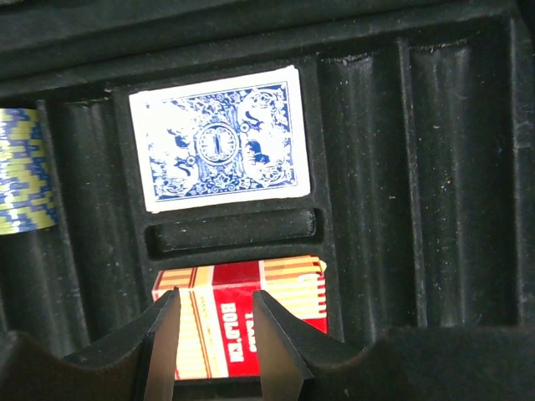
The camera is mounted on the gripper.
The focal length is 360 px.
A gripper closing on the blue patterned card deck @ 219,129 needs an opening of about 6.4 cm.
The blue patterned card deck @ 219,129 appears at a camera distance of 19.3 cm.
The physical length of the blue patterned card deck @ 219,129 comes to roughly 9.0 cm.
